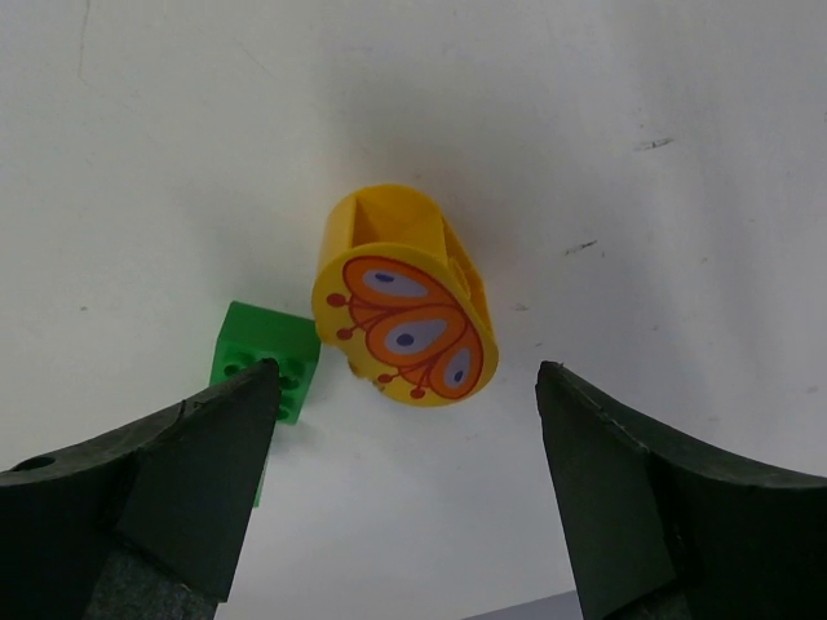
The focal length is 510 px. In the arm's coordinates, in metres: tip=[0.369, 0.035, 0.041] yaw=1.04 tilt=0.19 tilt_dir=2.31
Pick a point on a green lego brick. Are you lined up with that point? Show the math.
Green lego brick: at (256, 332)
Spot straight below the gripper: (405, 370)
Gap right in the picture ≈ -0.048 m
Gap up in the picture ≈ 0.000 m
Picture right, in the arm's axes = (cos(yaw), sin(yaw)) = (cos(1.04), sin(1.04)) = (0.506, 0.862)
Picture up, in the arm's axes = (-sin(yaw), cos(yaw)) = (-0.862, 0.506)
Move = gap right * picture right + gap up * picture up = -0.048 * (0.506, 0.862) + 0.000 * (-0.862, 0.506) = (-0.024, -0.041) m
New position = tip + move = (0.369, 0.035) + (-0.024, -0.041) = (0.345, -0.006) m
Distance to move = sqrt((-0.024)^2 + (-0.041)^2) = 0.048 m
Lined up (within 0.02 m)? 0.048 >= 0.02, so no
